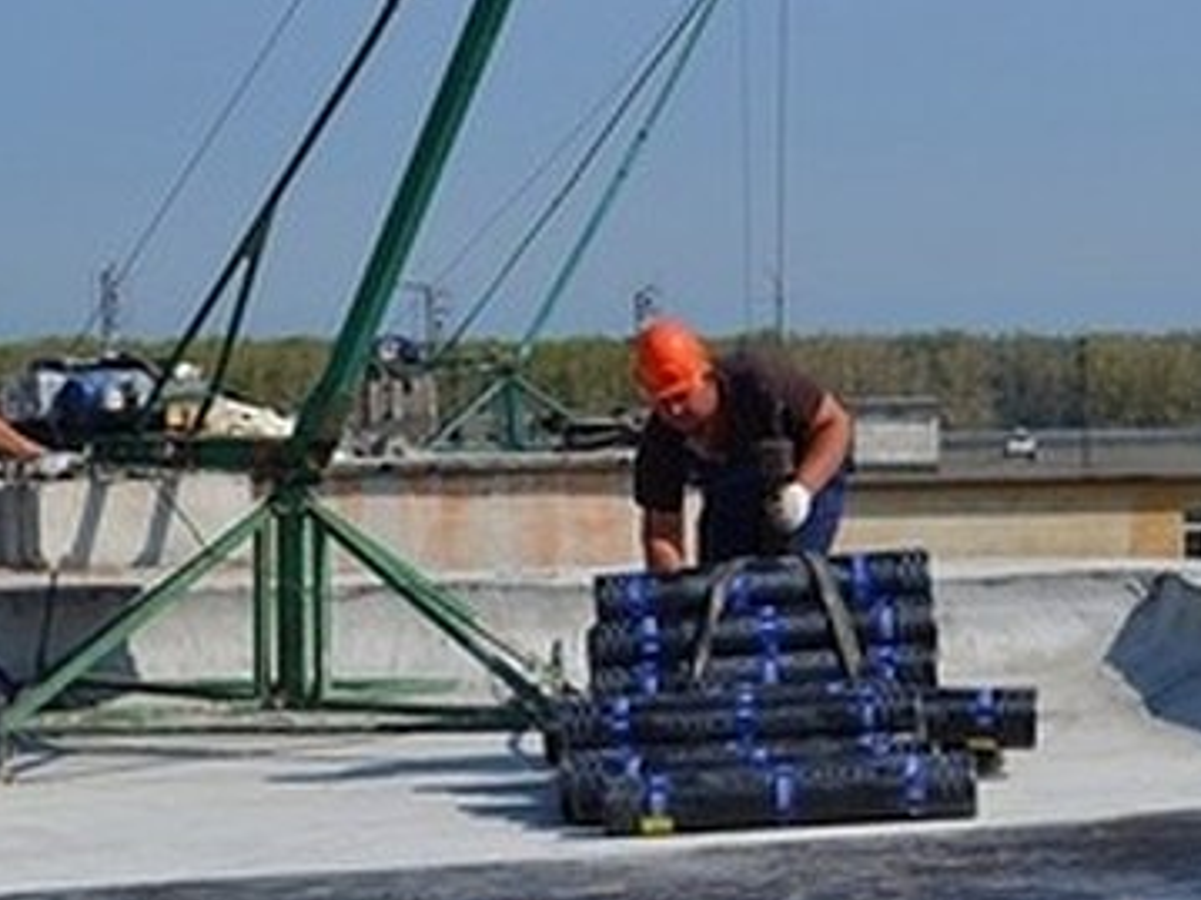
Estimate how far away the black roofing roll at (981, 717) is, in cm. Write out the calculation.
Endpoints: (926, 717), (1039, 717)
Physical span ≈ 32.7 cm
Span in the image = 1039 - 926 = 113 px
Focal length ≈ 4140 px
Distance from the camera = focal length × physical span / span in the image = 4140 × 32.7 / 113 = 1198.0 cm
